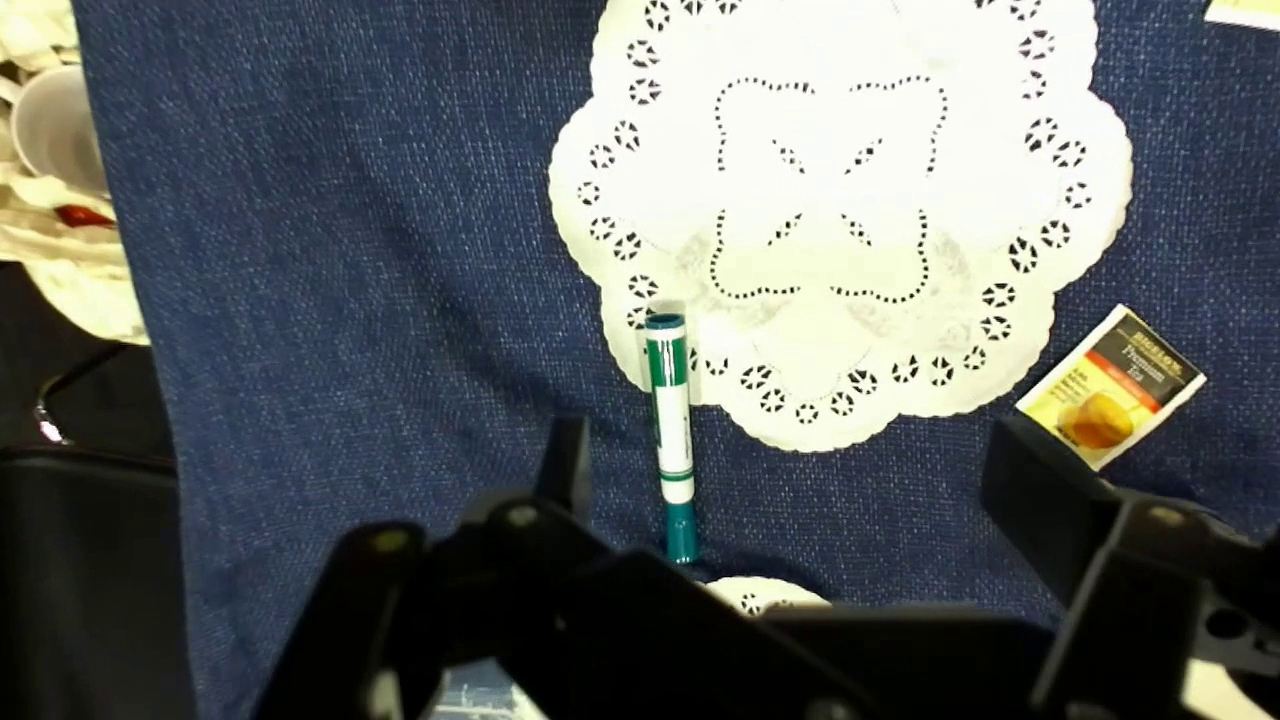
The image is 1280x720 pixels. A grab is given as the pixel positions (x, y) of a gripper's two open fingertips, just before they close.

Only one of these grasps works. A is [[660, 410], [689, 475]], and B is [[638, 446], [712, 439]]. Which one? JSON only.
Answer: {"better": "B", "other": "too_narrow"}

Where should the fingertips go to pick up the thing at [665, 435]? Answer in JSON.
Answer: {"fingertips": [[637, 443], [711, 441]]}

